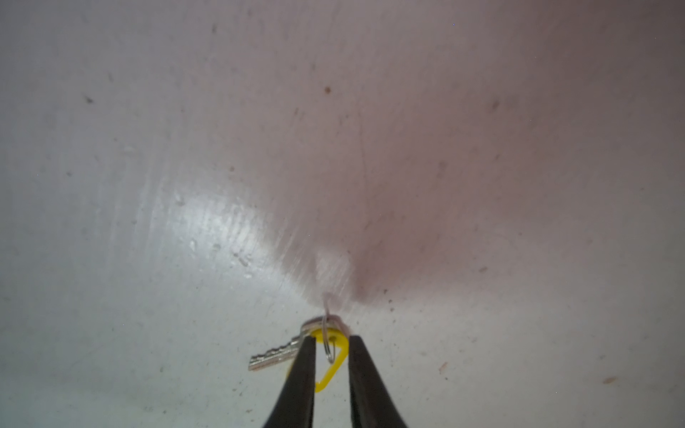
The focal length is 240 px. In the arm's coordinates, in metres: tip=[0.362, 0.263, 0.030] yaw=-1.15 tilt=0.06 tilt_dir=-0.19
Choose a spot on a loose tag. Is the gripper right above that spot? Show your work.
Loose tag: pixel (334, 368)
Going straight down, the gripper lands at: (324, 313)
Gap right in the picture ≈ 0.005 m
Gap up in the picture ≈ -0.037 m
Picture right, in the arm's axes = (cos(yaw), sin(yaw)) = (cos(-1.15), sin(-1.15)) = (0.408, -0.913)
Picture up, in the arm's axes = (-sin(yaw), cos(yaw)) = (0.913, 0.408)
Move = gap right × picture right + gap up × picture up = 0.005 × (0.408, -0.913) + (-0.037) × (0.913, 0.408) = (-0.032, -0.020) m
Goal = tip + move = (0.362, 0.263) + (-0.032, -0.020) = (0.330, 0.243) m
Length of the move = √((-0.032)² + (-0.020)²) = 0.038 m
Lined up (within 0.02 m)? 0.038 ≥ 0.02, so no
